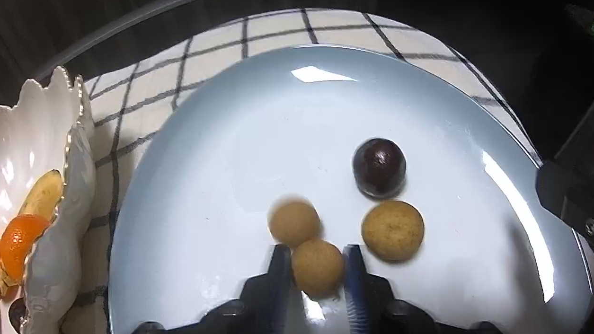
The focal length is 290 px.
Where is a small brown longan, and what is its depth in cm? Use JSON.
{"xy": [318, 260], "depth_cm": 11.0}
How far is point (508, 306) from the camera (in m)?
0.11
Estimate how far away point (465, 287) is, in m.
0.12
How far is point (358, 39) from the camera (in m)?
0.24
